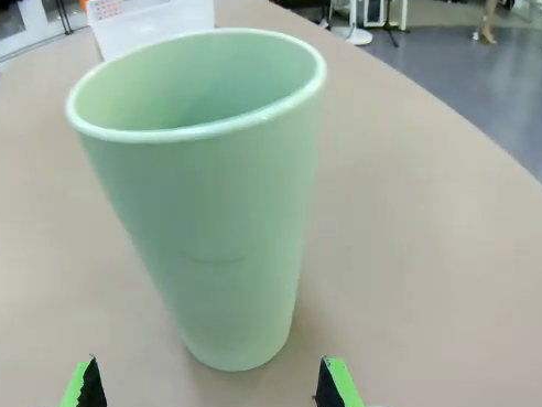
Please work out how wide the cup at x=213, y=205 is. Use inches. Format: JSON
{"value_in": 2.9}
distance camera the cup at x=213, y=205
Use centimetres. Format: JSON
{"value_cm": 11.6}
